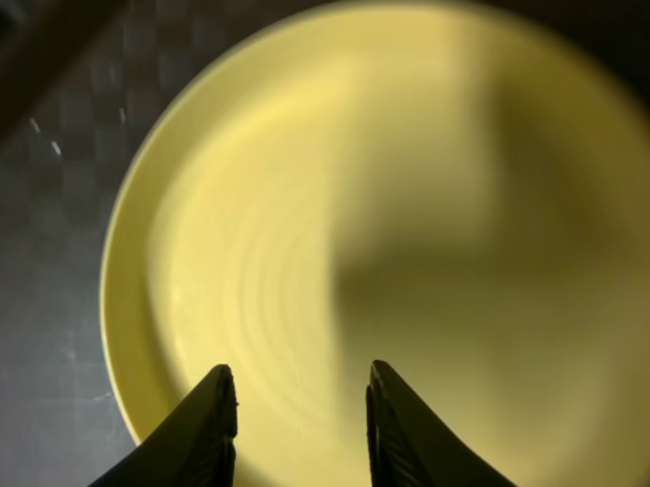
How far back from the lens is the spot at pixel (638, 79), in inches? 6.5 in.
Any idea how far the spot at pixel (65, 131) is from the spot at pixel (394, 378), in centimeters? 14.4 cm.
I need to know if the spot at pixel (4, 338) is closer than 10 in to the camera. Yep.
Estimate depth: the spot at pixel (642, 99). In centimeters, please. 16.5 cm.
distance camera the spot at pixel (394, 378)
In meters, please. 0.087 m.
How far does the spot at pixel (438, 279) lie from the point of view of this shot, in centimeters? 16.2 cm.
